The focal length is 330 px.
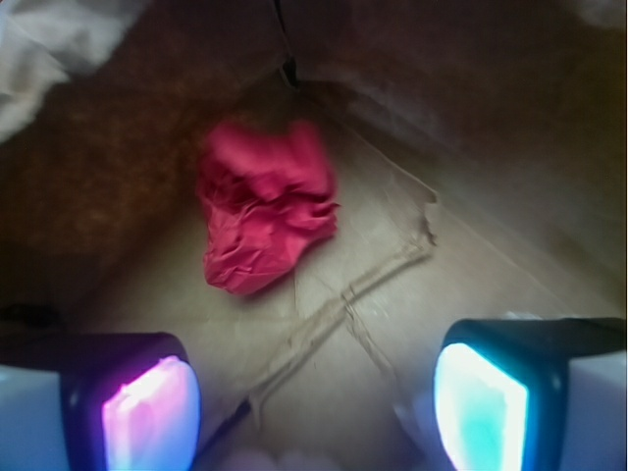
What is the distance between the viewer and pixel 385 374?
0.115 metres

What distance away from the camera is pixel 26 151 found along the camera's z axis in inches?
4.13

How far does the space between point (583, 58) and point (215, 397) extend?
0.163 m

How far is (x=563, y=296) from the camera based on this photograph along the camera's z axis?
0.115 m

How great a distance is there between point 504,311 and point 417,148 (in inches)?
2.85

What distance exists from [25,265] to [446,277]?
0.542 feet

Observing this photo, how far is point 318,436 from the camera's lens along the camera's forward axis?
112 millimetres

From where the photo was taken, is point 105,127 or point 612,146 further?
point 105,127

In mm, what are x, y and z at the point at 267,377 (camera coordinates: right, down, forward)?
(-11, 49, 116)

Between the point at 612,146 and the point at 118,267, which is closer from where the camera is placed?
the point at 612,146

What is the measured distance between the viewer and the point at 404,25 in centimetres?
10.1

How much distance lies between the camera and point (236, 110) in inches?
5.70

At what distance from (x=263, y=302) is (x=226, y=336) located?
19 mm

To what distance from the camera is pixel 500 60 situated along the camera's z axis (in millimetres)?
96

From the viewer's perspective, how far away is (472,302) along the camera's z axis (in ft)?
0.390

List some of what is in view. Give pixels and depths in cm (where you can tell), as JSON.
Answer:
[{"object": "red paper", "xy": [265, 201]}, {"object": "off-white paper wad", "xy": [44, 54], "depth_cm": 5.1}]

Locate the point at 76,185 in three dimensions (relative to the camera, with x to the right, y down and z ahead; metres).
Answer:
(-0.090, -0.022, 0.126)
